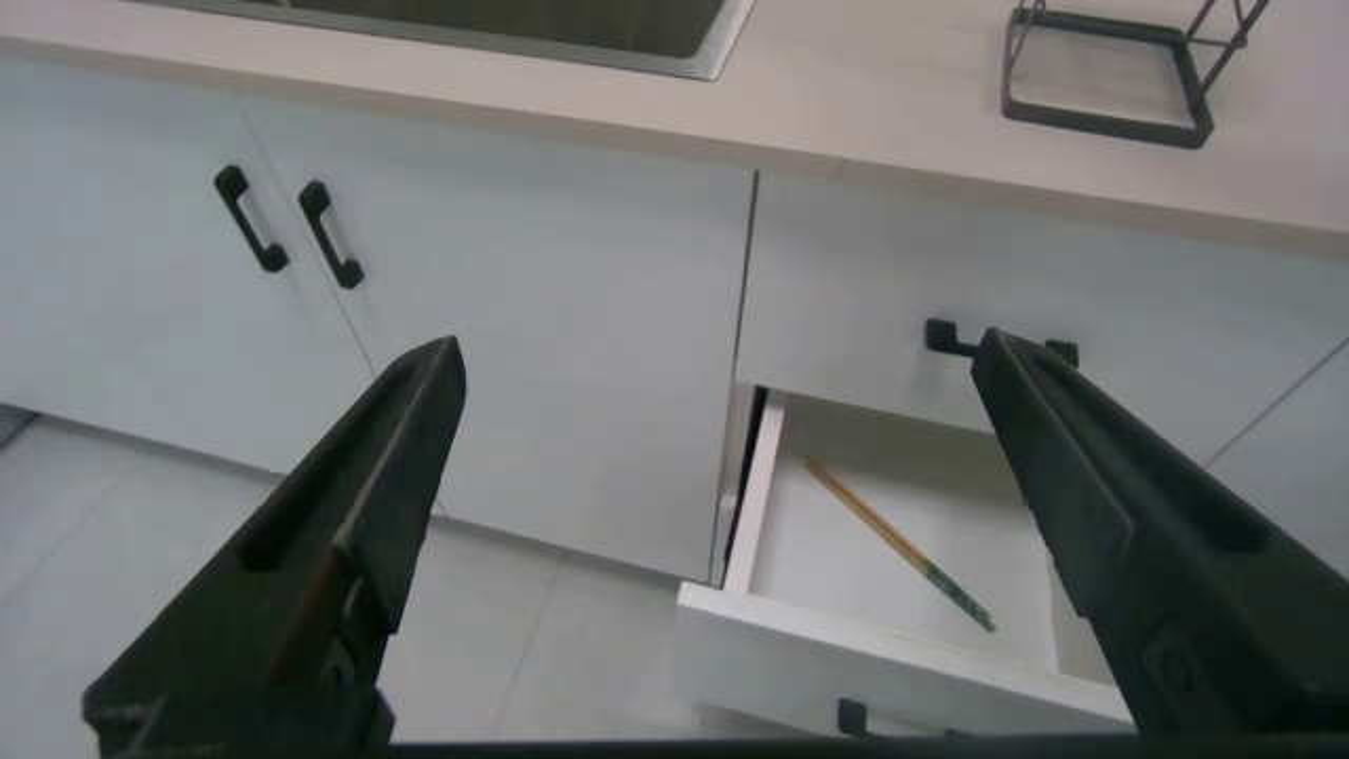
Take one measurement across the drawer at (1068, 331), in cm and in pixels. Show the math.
Real size ≈ 34.3 cm
Edges: (747, 281), (1309, 369)
Apparent size = √((1309 - 747)² + (369 - 281)²) = 569 px
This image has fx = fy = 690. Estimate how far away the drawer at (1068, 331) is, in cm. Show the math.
Distance = focal length · real size / apparent size = 690 · 34.3 / 569 = 41.6 cm
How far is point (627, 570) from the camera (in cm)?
96.8
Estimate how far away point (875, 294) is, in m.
0.447
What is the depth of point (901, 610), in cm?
61.6
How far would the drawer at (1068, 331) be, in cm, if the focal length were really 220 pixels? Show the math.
Distance = focal length · real size / apparent size = 220 · 34.3 / 569 = 13.3 cm
